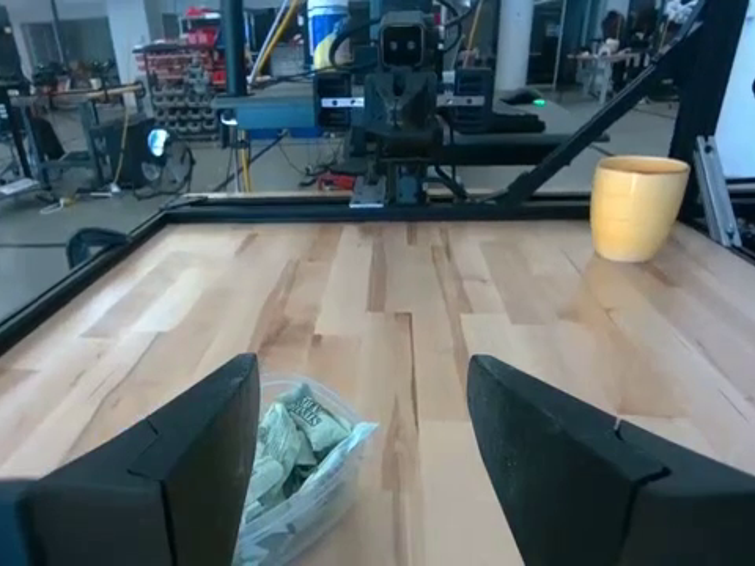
How far are the fingers' ends from the orange cup, in centimetres? No need to be exact. Answer: 42 cm
